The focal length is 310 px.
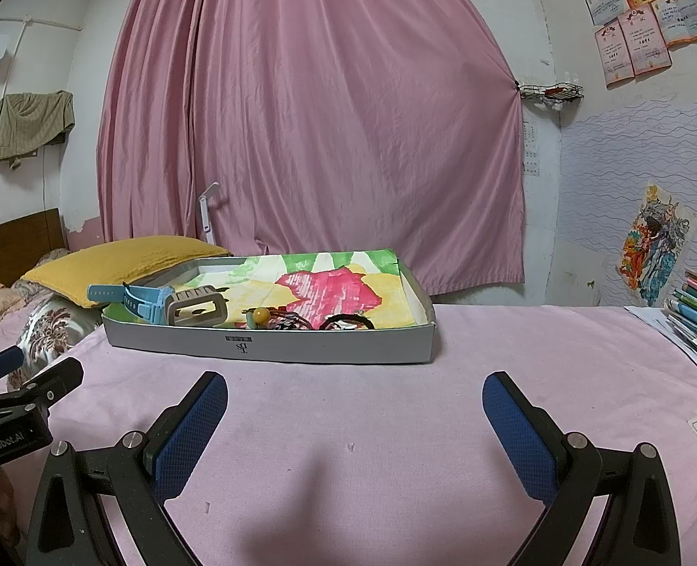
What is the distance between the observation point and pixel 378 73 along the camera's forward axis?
1097 mm

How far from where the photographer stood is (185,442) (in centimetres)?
7.0

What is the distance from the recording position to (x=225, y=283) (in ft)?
1.442

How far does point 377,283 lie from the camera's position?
422 mm

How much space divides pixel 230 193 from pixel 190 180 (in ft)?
0.760

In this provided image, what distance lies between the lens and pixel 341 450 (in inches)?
6.40

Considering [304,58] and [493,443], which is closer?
[493,443]

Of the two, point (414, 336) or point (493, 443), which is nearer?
point (493, 443)

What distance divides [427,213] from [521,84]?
0.829 metres

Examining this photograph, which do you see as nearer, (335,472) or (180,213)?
(335,472)

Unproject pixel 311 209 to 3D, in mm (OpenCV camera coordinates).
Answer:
(-170, -340, 1371)

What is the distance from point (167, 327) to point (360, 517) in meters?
0.221

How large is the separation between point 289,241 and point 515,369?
1317mm

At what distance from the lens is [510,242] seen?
50.29 inches

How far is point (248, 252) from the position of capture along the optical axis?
1466mm

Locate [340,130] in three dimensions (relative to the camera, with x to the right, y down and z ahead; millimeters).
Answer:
(-37, -667, 1210)

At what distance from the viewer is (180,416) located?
0.242 ft

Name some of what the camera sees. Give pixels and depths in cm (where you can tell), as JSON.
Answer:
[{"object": "shallow grey box", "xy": [270, 348], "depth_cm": 24.2}, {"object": "beige watch", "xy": [197, 306]}, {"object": "yellow cushion", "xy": [122, 258], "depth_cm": 59.0}, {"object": "light blue watch", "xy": [140, 298], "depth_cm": 29.7}]
